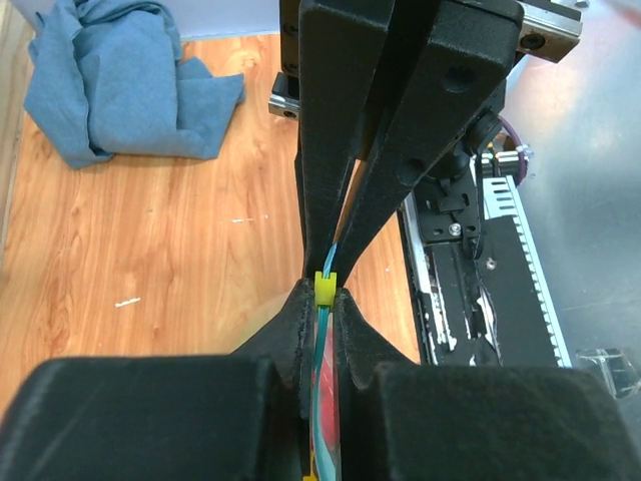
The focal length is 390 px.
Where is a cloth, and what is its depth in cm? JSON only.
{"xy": [112, 89], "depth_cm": 42.9}
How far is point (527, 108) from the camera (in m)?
0.486
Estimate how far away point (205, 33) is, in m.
0.558
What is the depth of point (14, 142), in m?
0.482
